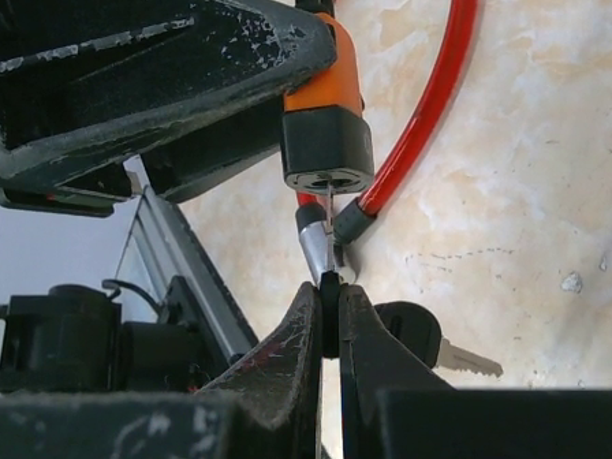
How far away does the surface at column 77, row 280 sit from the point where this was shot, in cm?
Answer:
Around 74.9 cm.
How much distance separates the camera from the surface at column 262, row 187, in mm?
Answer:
Around 446 mm.
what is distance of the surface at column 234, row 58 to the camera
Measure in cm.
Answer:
Around 13.1 cm.
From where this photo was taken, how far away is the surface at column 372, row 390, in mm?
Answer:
Around 76 mm.
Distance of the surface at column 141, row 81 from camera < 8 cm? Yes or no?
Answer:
No.
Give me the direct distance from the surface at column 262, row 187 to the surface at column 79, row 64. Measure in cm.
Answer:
Around 31.3 cm.
